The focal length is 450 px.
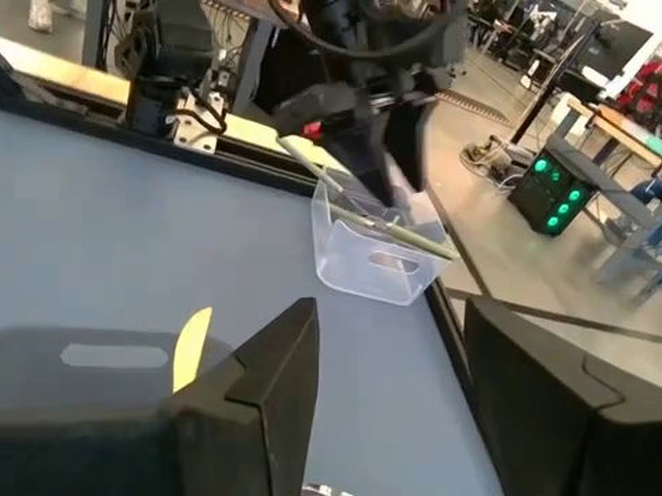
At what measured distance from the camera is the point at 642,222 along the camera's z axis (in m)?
2.740

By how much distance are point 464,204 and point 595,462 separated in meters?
3.160

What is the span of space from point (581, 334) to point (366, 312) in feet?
7.461

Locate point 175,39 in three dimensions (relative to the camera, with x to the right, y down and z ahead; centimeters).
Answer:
(-16.4, -22.2, 48.0)

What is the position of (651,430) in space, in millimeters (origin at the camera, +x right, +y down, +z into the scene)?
(36, 21, 49)

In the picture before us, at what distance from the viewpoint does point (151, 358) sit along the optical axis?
0.278 meters

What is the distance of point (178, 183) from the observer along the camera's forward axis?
533 mm

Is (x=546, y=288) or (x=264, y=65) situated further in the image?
(x=546, y=288)

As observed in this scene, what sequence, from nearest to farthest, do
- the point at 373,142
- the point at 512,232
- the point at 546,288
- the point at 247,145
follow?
the point at 373,142 → the point at 247,145 → the point at 546,288 → the point at 512,232

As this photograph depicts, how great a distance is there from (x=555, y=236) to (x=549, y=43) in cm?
256.1

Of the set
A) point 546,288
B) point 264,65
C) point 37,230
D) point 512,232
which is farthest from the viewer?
point 512,232

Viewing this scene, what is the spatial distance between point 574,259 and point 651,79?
147.6 cm

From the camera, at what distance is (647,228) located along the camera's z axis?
272.3cm

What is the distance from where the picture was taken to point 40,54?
2.022ft

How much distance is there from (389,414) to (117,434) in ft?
1.246

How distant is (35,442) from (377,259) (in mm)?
436

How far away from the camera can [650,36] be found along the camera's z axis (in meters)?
3.144

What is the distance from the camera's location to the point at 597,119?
3070mm

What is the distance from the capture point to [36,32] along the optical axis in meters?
2.471

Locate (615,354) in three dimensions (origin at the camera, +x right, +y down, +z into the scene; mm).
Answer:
(1491, 559, 2297)

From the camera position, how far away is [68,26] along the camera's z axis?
2.678 m

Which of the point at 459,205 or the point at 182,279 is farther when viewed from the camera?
the point at 459,205
